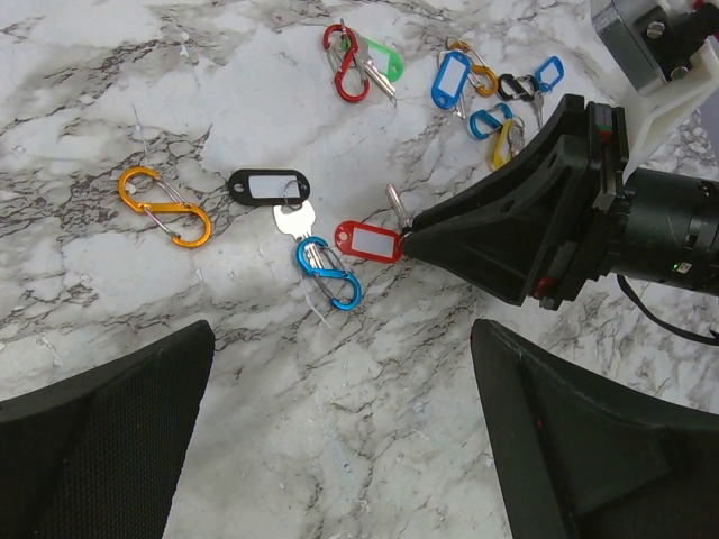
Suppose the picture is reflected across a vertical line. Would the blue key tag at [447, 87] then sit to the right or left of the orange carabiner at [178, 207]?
Left.
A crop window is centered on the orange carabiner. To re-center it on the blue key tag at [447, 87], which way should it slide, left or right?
Right.
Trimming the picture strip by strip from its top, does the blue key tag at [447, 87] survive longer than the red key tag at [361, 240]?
No.
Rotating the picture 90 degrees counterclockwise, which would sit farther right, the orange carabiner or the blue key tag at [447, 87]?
The orange carabiner.
